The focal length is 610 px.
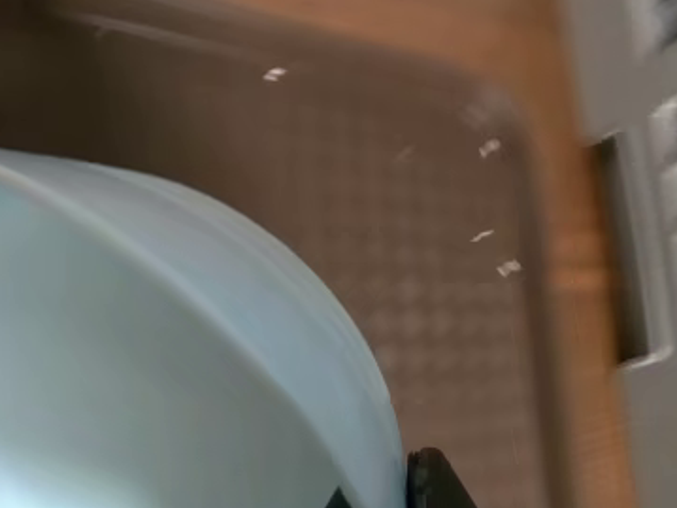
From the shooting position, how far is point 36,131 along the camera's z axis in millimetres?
254

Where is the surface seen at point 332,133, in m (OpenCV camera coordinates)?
(-0.002, -0.062, 0.317)

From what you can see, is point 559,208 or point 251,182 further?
point 559,208

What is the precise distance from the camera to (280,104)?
0.307 metres

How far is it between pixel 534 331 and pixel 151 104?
235 mm

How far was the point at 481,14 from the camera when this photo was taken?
1.292 ft

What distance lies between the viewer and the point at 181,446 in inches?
4.52

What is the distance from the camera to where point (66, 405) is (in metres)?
0.115

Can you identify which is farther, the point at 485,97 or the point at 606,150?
the point at 606,150

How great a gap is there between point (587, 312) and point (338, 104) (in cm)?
20.1

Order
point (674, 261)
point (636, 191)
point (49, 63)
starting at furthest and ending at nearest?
point (636, 191) → point (674, 261) → point (49, 63)

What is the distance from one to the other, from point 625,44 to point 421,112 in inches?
6.24

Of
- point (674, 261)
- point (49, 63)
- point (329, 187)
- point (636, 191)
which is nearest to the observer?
point (49, 63)

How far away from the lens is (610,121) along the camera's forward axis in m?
0.393

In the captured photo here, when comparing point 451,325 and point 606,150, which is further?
point 606,150

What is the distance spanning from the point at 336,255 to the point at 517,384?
0.417 ft

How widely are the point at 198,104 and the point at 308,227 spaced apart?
0.075 metres

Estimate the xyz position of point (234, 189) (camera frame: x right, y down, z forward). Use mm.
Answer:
(-46, -29, 285)

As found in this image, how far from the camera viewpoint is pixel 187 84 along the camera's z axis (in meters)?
0.287

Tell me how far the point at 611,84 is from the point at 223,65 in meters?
0.257

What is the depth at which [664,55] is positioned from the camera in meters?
0.362

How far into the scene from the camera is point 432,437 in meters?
0.300

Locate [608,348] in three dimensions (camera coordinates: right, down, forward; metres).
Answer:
(0.172, 0.060, 0.375)
